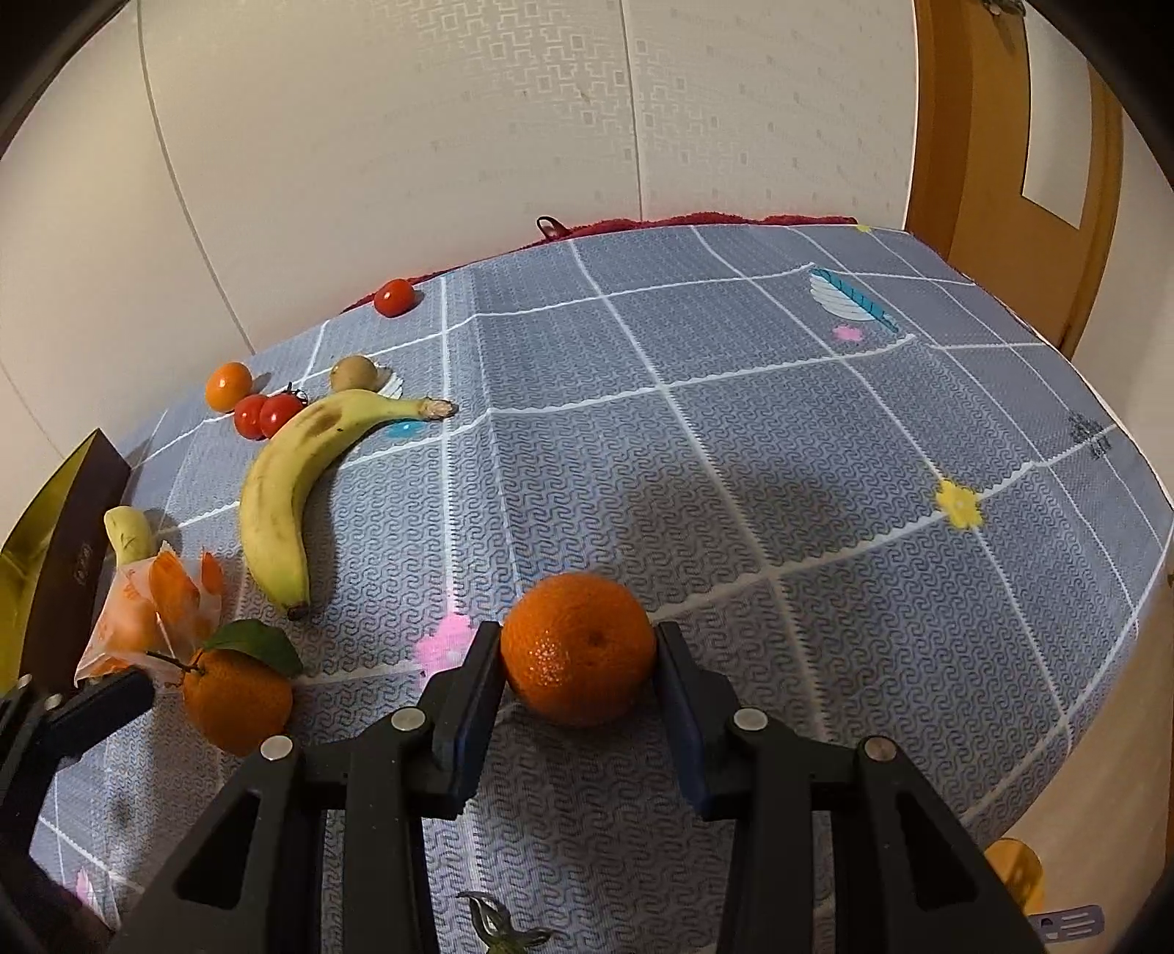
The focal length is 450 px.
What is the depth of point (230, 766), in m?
0.113
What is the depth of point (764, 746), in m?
0.070
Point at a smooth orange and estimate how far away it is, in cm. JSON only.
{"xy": [577, 641], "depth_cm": 10.1}
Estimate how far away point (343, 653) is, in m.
0.141
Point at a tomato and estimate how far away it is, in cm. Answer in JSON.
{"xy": [246, 415], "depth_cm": 21.4}
